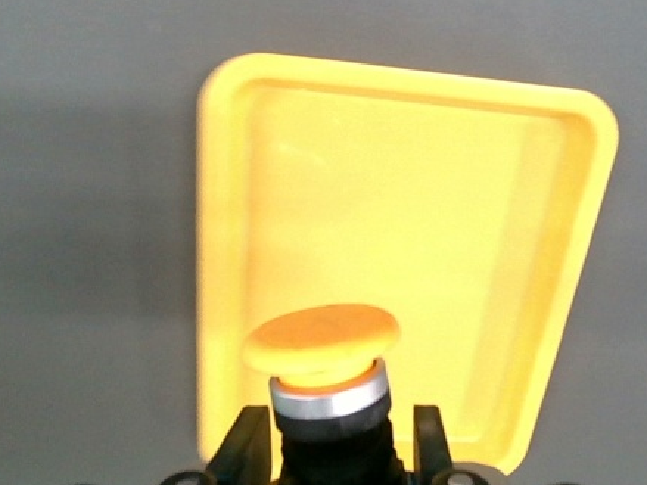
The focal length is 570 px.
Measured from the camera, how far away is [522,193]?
40.3 centimetres

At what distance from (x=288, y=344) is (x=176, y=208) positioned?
0.947 feet

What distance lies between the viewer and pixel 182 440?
0.49m

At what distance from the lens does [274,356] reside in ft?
0.44

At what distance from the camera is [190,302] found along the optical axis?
1.427 ft

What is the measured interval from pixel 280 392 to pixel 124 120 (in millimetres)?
297

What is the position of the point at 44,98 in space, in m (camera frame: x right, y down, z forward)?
(-0.177, -0.092, 0.374)

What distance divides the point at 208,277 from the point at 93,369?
0.456ft

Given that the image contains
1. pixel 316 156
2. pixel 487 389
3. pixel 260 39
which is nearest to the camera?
pixel 260 39

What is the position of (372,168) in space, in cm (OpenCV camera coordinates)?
(3.4, -5.1, 39.3)

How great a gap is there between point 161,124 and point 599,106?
0.930ft

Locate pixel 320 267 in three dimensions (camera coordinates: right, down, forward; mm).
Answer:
(-2, 18, 422)

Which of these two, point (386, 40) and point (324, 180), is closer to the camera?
point (386, 40)

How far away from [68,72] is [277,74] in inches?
5.35

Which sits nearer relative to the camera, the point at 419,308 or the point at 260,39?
the point at 260,39

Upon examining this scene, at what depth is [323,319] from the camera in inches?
5.92

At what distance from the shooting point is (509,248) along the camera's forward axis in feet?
1.38

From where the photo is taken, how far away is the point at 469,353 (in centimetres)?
45.7

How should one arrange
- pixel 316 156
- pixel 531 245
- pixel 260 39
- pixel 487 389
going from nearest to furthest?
pixel 260 39 → pixel 316 156 → pixel 531 245 → pixel 487 389

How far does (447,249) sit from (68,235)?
0.887 ft

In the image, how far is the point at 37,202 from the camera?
1.318 feet

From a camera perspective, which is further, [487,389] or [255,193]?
[487,389]

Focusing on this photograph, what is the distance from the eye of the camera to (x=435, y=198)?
1.321 ft
